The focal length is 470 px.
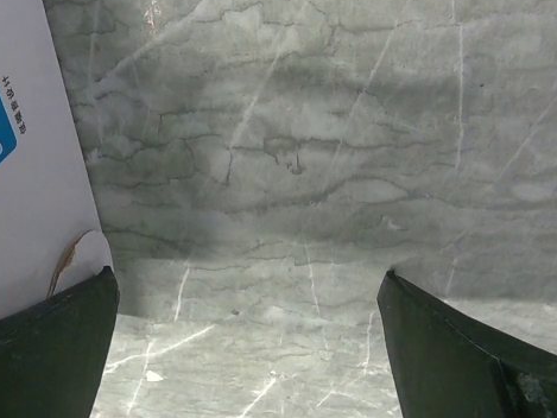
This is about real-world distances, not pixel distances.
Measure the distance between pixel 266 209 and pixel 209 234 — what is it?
2.2 cm

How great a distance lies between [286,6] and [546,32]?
0.176 ft

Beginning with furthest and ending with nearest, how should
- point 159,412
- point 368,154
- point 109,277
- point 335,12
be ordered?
1. point 159,412
2. point 109,277
3. point 368,154
4. point 335,12

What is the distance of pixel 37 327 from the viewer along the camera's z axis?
0.318 ft

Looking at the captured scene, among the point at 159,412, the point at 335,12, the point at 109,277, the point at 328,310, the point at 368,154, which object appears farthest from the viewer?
the point at 159,412

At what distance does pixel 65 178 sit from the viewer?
0.124 meters

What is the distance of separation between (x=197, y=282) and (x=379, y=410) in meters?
0.101

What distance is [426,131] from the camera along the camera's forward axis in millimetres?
115

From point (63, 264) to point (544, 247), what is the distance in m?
0.135

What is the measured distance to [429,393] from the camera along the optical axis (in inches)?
4.16

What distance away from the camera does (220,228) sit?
146 millimetres

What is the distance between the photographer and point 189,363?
0.654 feet

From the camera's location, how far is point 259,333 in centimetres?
17.7

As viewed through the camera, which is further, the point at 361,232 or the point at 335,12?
the point at 361,232

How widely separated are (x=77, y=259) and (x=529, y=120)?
0.124m

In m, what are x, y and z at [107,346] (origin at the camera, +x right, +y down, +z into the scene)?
(-0.052, 0.042, 0.139)

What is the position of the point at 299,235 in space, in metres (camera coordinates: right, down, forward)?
(0.006, 0.008, 0.143)

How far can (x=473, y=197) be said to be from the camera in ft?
0.411

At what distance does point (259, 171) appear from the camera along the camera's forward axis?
0.425ft

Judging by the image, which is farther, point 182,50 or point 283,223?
point 283,223

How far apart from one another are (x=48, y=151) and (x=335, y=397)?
5.96 inches

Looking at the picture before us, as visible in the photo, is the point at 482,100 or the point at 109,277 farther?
the point at 109,277

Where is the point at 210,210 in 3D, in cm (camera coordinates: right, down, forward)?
(-2.1, 0.1, 14.2)
